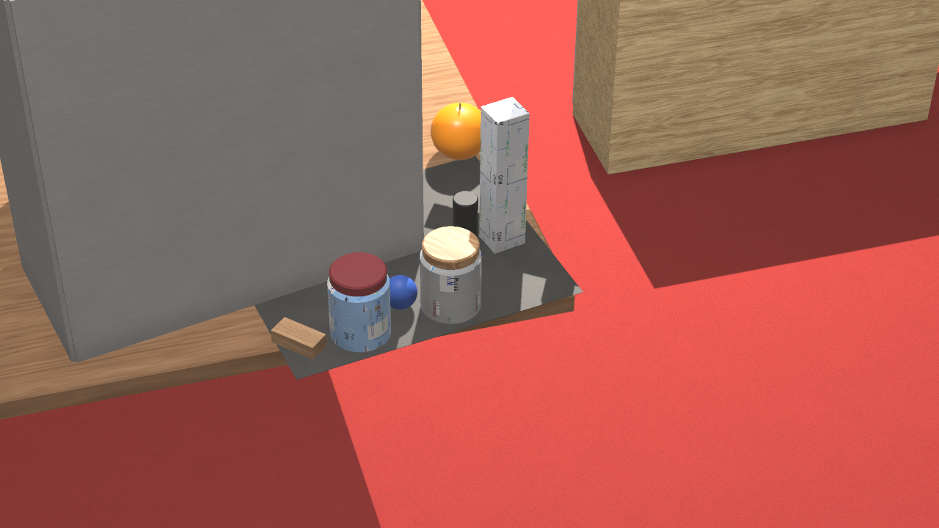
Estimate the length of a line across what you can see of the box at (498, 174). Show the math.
Real size ≈ 5.9 cm
Opposite edges: (479, 174), (526, 175)
Apparent size = √((526 - 479)² + (175 - 174)²) = 47 px
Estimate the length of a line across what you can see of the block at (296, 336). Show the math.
Real size ≈ 6.7 cm
Opposite edges: (273, 327), (323, 348)
Apparent size = √((323 - 273)² + (348 - 327)²) = 54 px
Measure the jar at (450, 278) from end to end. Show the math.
Real size ≈ 11.9 cm
Opposite edges: (450, 226), (450, 323)
Apparent size = 323 - 226 = 97 px
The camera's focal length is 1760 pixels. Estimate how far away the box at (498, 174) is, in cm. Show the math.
Depth = focal length × real size / apparent size = 1760 × 5.9 / 47 = 220.9 cm
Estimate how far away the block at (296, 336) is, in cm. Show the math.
Depth = focal length × real size / apparent size = 1760 × 6.7 / 54 = 218.4 cm
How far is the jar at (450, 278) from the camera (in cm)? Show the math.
Depth = focal length × real size / apparent size = 1760 × 11.9 / 97 = 215.9 cm
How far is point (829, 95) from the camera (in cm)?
345.4
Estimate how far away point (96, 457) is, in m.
2.829
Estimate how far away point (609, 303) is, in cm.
312.8
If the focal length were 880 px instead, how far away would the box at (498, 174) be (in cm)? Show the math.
Depth = focal length × real size / apparent size = 880 × 5.9 / 47 = 110.5 cm
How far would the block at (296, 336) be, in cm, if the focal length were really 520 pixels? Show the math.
Depth = focal length × real size / apparent size = 520 × 6.7 / 54 = 64.5 cm
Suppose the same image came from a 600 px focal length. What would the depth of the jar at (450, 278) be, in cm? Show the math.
Depth = focal length × real size / apparent size = 600 × 11.9 / 97 = 73.6 cm
